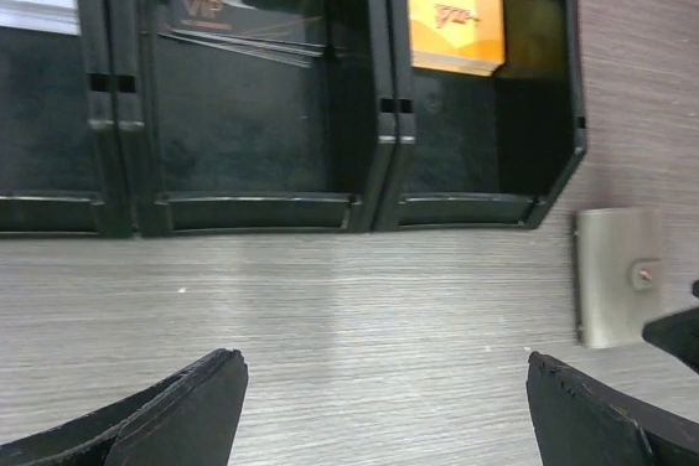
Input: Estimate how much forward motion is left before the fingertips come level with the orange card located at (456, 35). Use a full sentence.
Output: Depth-wise, along the approach, the orange card located at (456, 35) lies in front of the fingers by 0.252 m.
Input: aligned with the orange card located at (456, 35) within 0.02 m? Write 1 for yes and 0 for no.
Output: 0
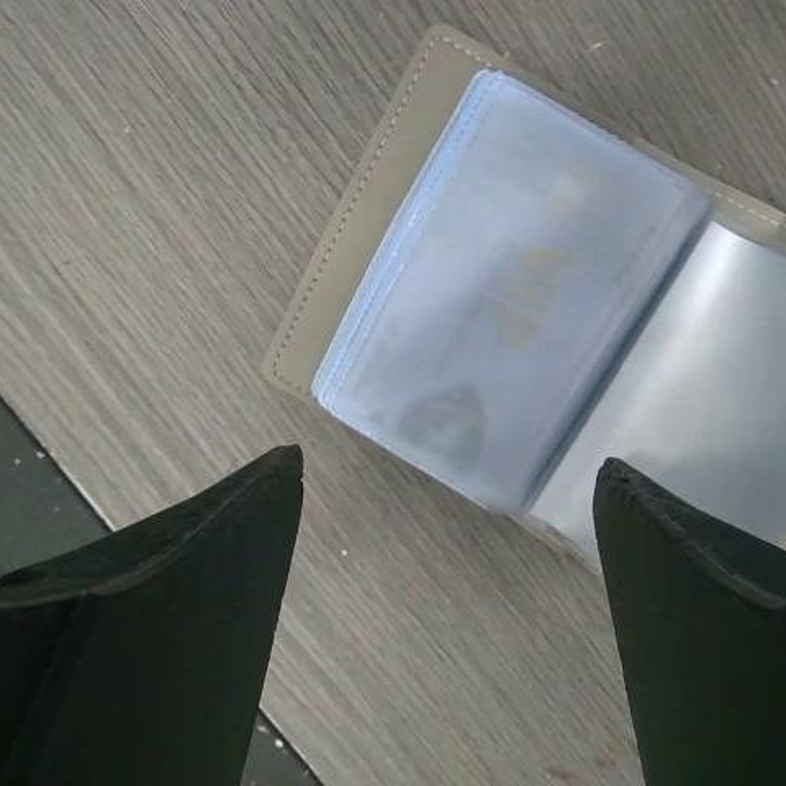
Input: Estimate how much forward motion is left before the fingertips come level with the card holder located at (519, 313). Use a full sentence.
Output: Depth-wise, along the approach, the card holder lies in front of the fingers by 0.036 m.
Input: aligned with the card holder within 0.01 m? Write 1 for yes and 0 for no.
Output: 0
